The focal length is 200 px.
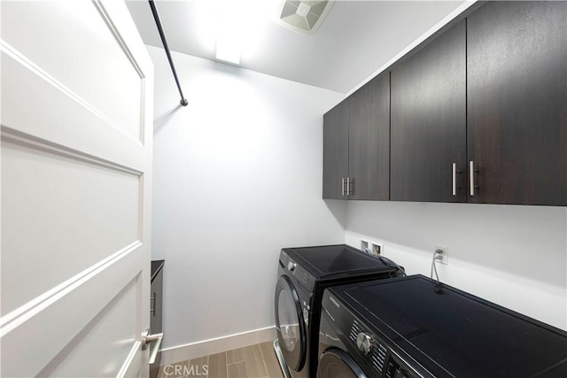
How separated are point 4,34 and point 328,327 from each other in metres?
1.31

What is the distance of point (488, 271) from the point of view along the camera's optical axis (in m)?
1.04

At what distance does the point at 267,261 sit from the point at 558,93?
1.91m

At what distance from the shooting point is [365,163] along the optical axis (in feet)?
4.76

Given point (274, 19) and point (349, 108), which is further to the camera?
point (349, 108)

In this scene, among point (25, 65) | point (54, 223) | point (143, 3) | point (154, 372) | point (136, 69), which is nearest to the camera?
point (25, 65)

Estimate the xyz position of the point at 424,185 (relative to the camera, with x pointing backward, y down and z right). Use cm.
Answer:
(-103, -2, 74)

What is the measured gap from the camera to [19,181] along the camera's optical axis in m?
0.33

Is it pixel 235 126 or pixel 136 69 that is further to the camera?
pixel 235 126

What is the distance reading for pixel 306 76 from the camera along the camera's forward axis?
190 cm

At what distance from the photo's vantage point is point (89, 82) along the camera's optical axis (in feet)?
1.66

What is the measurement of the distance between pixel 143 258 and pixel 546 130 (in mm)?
1553

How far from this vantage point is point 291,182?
1.97 metres

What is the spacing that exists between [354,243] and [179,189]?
5.75 ft

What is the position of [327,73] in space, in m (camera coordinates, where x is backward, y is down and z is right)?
(-1.84, -1.09, 0.41)

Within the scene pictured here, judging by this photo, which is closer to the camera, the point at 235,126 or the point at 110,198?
the point at 110,198

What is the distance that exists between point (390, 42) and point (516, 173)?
1.29 meters

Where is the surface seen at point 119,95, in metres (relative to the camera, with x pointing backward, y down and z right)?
(-0.66, -0.32, -0.56)

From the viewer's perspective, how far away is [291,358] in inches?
53.0

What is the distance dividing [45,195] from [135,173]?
0.43 meters

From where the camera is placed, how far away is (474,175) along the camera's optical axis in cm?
82

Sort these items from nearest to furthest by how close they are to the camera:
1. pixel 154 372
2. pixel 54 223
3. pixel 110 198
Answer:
pixel 54 223 < pixel 110 198 < pixel 154 372

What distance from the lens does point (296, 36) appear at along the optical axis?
4.70ft
